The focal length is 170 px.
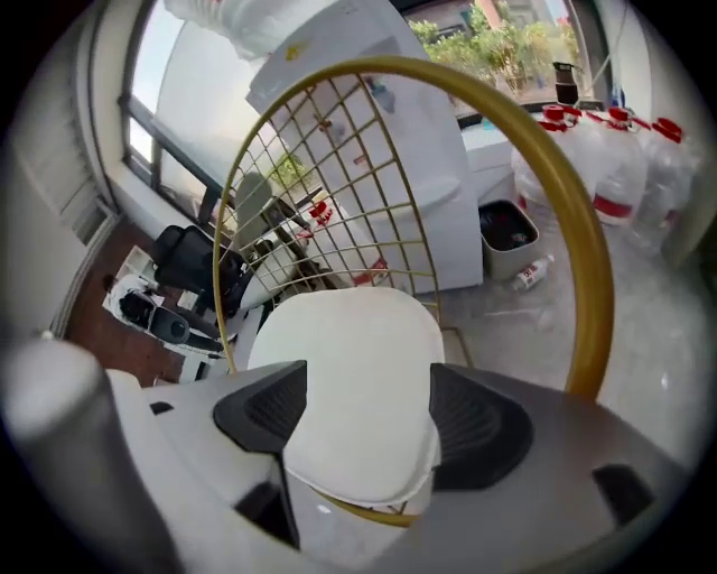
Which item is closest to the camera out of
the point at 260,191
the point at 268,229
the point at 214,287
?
the point at 214,287

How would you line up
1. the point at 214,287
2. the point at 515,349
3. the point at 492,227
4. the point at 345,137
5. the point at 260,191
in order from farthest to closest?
the point at 260,191, the point at 492,227, the point at 515,349, the point at 214,287, the point at 345,137

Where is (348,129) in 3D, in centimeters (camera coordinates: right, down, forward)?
(-2.5, -26.3, 22.9)

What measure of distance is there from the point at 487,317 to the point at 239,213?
3.953 feet

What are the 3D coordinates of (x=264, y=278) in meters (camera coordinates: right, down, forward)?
(-0.410, -0.019, 0.642)

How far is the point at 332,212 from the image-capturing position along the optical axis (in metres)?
0.53

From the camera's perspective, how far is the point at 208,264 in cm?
100.3

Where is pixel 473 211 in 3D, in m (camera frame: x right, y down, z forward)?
(0.252, -0.165, 0.331)

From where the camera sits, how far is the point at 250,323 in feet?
4.53

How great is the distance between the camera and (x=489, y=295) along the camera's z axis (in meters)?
0.53

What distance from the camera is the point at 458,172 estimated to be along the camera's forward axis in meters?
0.27

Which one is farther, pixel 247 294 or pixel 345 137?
pixel 247 294

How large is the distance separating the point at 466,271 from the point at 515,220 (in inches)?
11.24

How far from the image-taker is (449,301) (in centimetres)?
60.4

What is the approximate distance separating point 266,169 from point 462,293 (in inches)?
56.45

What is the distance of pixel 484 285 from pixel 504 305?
10.6cm

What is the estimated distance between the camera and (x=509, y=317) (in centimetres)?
45.8

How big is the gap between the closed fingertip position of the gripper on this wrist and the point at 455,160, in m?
0.36

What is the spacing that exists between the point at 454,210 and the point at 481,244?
0.15 m

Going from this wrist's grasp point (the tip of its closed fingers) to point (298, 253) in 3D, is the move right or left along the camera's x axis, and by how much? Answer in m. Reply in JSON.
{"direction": "left", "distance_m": 0.226}

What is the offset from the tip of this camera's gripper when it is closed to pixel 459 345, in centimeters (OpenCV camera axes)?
(33.4, 16.1, 40.4)

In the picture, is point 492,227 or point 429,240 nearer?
point 429,240

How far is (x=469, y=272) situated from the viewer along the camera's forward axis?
51.8cm

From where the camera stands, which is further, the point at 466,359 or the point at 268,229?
the point at 268,229

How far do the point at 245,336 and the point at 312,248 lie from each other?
1.39 m

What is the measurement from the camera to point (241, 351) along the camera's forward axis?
1.37m

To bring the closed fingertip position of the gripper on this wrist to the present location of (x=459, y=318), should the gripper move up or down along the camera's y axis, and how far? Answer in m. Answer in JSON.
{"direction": "down", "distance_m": 0.076}
